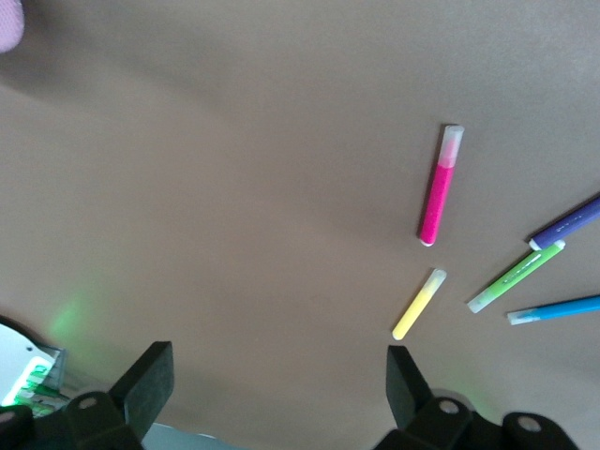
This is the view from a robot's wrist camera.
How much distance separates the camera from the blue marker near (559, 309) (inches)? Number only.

17.8

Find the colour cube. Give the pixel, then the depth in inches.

colour cube not found

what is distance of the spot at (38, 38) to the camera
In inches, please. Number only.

11.1

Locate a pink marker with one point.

(439, 187)

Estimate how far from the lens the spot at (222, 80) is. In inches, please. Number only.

11.7

